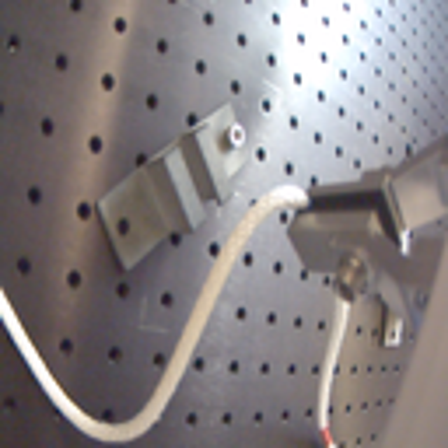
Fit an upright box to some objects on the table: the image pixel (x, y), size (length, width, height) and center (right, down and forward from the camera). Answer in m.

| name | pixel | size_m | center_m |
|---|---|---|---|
| metal bracket | [166, 194] | [0.087, 0.030, 0.028] | [-0.017, -0.017, 0.178] |

